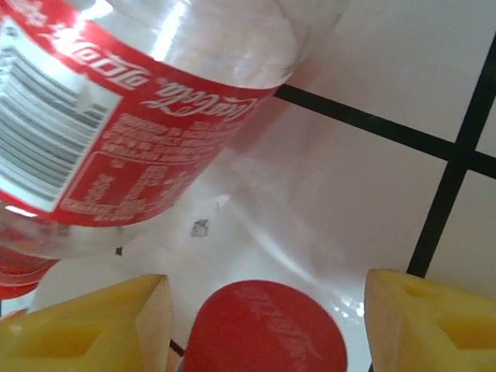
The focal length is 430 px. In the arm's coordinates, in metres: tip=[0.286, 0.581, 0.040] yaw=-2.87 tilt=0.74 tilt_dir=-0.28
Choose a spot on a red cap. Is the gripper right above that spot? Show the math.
Red cap: pixel (263, 348)
Spot straight below the gripper: (266, 294)
Offset right in the picture ≈ 0.013 m
Offset up in the picture ≈ 0.001 m
Picture right, in the arm's axes = (cos(yaw), sin(yaw)) = (cos(-2.87), sin(-2.87)) = (-0.963, -0.268)
Picture up, in the arm's axes = (-sin(yaw), cos(yaw)) = (0.268, -0.963)
Move = offset right * picture right + offset up * picture up = 0.013 * (-0.963, -0.268) + 0.001 * (0.268, -0.963) = (-0.012, -0.004) m
New position = tip + move = (0.286, 0.581) + (-0.012, -0.004) = (0.274, 0.577) m
Length of the move = sqrt((-0.012)^2 + (-0.004)^2) = 0.013 m
Lined up (within 0.02 m)? 0.013 < 0.02, so yes
